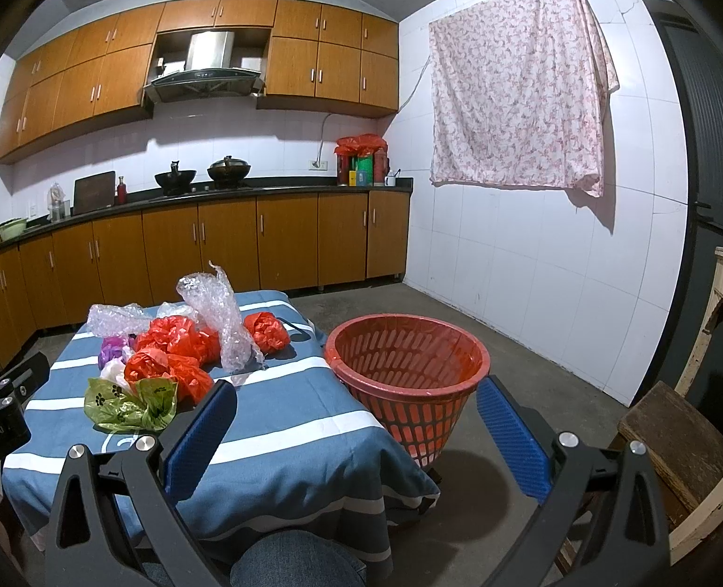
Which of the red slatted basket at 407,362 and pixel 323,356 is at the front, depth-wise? Pixel 323,356.
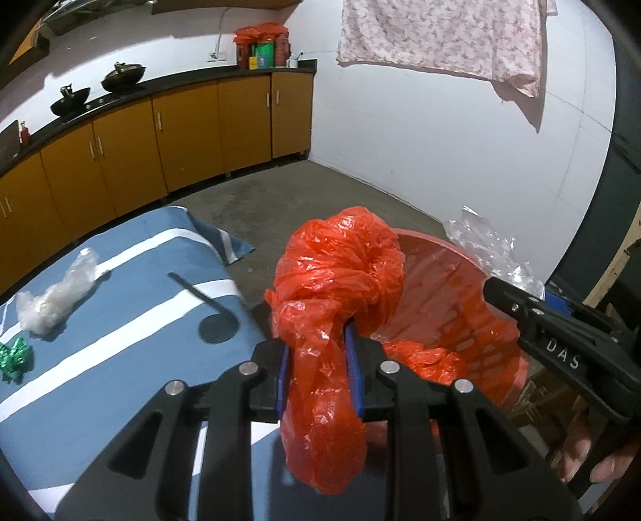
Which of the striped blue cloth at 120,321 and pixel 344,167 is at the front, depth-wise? The striped blue cloth at 120,321.
